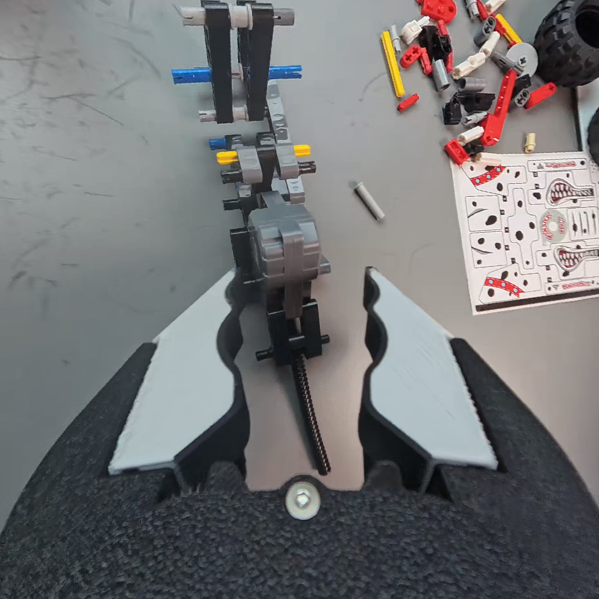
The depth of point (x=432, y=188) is 7.8 inches.
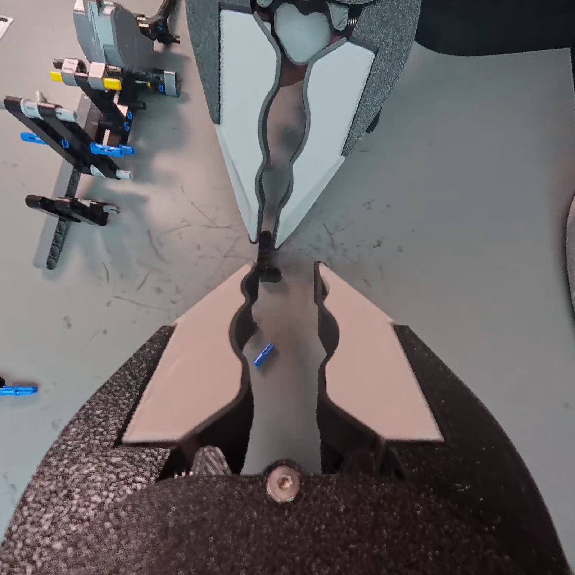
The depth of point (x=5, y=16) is 9.7 inches.
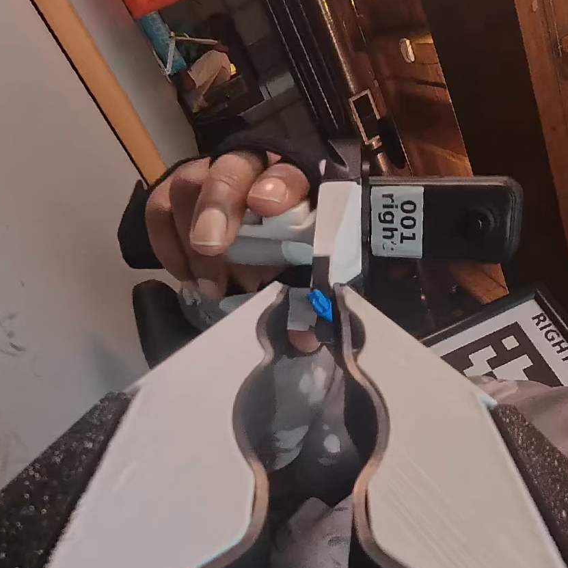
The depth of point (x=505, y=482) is 3.0 inches.
